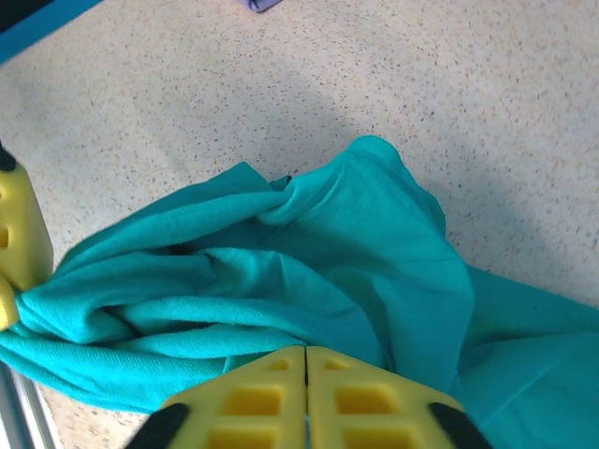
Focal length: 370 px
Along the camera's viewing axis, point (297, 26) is 417 millimetres out.
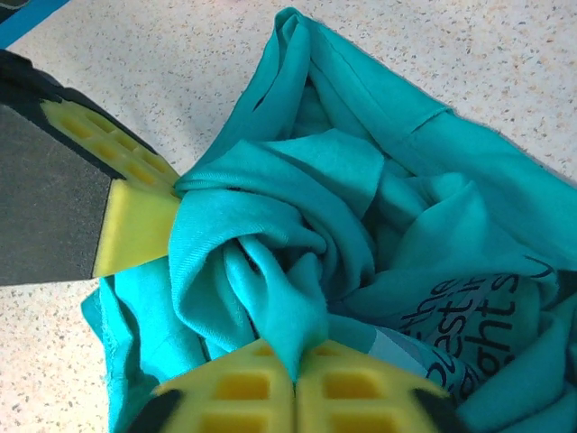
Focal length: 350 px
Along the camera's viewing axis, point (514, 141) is 218 millimetres out.
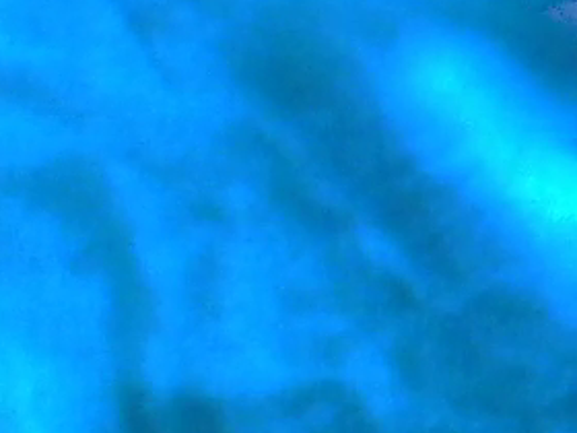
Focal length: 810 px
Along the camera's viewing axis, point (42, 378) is 119 millimetres out.
